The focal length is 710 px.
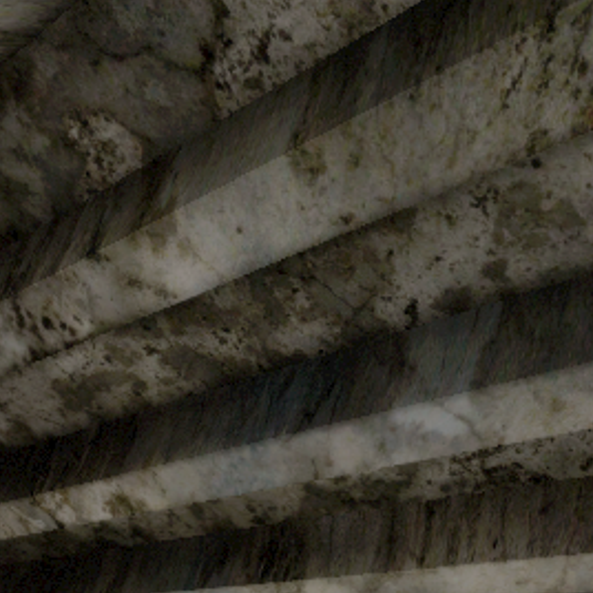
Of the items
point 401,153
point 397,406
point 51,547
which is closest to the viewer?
point 401,153

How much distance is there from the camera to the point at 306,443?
1.49 meters

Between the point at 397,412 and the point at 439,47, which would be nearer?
the point at 439,47

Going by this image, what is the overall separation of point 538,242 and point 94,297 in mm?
833

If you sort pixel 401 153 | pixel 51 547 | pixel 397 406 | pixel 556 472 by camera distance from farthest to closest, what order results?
pixel 51 547
pixel 556 472
pixel 397 406
pixel 401 153

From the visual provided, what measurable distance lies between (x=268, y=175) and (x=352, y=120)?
17 centimetres

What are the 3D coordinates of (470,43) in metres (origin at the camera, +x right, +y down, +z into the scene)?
(0.22, -0.31, 0.91)

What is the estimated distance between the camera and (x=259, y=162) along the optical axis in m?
1.10

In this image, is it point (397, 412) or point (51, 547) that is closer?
point (397, 412)

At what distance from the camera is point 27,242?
1.58 metres

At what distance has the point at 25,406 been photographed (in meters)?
2.06

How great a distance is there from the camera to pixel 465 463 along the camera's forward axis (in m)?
1.62

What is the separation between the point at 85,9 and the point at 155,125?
7.9 inches

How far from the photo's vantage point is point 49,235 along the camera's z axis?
1516mm

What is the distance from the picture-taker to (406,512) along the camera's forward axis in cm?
177

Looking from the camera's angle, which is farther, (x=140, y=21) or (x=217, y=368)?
(x=217, y=368)

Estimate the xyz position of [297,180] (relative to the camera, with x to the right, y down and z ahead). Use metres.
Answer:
(0.01, -0.17, 1.09)

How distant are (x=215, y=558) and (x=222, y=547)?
0.13ft

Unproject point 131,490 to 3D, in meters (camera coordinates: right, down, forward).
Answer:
(-0.42, 0.51, 1.84)

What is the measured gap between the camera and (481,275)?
1.28 m

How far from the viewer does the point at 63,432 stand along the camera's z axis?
209cm

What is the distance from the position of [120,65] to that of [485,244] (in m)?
0.69

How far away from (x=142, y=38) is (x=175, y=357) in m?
0.74
